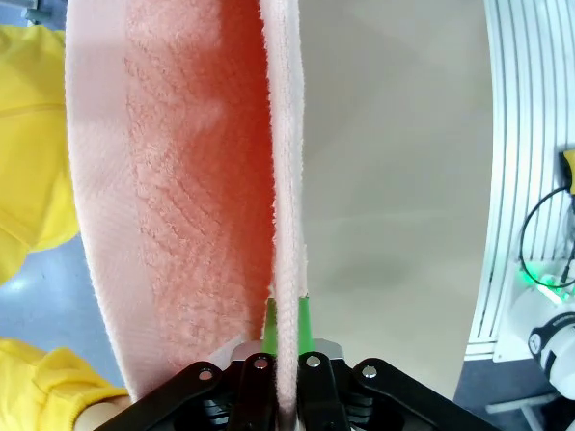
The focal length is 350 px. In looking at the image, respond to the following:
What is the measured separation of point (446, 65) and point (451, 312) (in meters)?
0.366

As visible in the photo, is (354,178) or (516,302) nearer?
(354,178)

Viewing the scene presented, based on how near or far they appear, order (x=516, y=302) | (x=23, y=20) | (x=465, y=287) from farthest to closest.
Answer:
(x=23, y=20)
(x=516, y=302)
(x=465, y=287)

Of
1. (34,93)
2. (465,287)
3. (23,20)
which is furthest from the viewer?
(23,20)

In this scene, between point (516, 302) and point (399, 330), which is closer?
point (399, 330)

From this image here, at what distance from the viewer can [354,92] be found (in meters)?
0.435

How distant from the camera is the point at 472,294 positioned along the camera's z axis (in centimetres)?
47.9

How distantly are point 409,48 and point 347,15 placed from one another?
0.303 ft

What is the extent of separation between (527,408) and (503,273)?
1.652 meters

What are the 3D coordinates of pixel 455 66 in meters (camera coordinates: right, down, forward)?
(0.225, -0.202, 0.404)

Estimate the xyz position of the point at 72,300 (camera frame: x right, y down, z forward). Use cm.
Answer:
(-125.0, 48.4, 173.1)

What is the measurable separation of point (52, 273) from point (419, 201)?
2024 millimetres

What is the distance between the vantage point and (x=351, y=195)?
47.0 centimetres

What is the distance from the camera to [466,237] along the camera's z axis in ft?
1.509

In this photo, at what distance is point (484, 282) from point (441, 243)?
24.3 cm

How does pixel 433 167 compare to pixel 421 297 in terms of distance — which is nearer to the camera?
pixel 433 167

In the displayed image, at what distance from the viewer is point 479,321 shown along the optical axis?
63.4 cm

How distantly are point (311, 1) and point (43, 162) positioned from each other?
1.407ft

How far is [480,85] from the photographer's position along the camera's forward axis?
1.327 feet

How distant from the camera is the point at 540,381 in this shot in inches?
58.79

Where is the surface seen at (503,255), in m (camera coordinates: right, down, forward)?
(0.422, 0.077, 0.594)

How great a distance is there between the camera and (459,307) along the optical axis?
1.597 feet

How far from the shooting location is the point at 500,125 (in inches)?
21.18
